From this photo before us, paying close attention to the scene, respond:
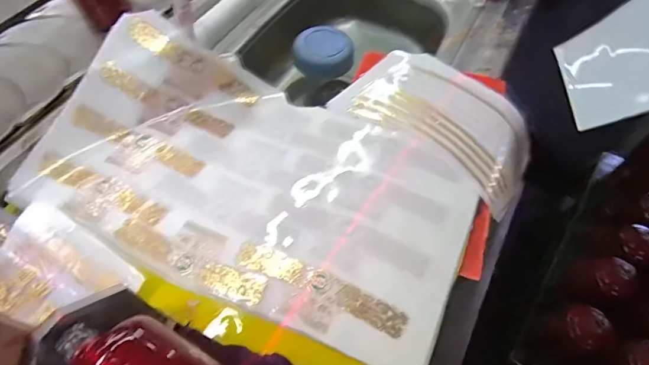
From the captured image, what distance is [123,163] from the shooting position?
20.43 inches

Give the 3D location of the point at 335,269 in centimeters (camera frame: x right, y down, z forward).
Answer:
(1.2, 9.2, 42.7)

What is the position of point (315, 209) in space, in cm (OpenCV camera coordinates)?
(-1.0, 3.1, 45.9)

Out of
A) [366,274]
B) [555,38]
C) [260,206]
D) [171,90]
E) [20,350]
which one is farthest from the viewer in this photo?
[555,38]

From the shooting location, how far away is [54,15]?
0.646m

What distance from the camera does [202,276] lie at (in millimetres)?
428

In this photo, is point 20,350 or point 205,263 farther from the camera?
point 205,263

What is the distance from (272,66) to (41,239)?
522 millimetres

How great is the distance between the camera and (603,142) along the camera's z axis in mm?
1155

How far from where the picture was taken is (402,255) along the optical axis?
0.433 meters

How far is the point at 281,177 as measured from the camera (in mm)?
486

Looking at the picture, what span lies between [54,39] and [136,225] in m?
0.372

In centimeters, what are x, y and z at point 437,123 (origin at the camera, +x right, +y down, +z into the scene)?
(15.2, -7.9, 53.9)

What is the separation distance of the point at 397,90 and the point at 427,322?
323mm

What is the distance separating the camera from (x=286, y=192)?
0.473 meters

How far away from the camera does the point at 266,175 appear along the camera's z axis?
490 millimetres

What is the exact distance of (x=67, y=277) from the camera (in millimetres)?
427

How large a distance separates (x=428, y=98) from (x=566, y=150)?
91.3 cm

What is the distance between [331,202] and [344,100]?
17.6 centimetres

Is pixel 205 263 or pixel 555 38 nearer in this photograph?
pixel 205 263

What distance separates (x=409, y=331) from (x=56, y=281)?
1.211ft

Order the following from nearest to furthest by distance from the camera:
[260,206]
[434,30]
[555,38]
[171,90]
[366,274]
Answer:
[366,274] → [260,206] → [171,90] → [434,30] → [555,38]
